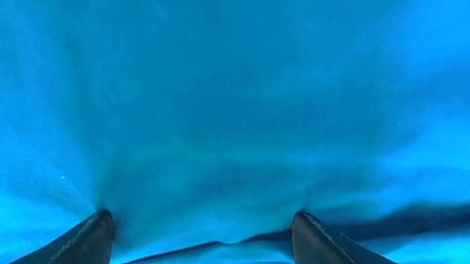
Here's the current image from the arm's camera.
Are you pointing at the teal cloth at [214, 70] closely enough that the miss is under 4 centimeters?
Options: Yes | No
No
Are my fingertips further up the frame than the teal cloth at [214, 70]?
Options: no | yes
no
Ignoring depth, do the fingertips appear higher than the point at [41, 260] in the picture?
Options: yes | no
yes
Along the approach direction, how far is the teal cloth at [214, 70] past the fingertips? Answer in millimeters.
13 millimeters
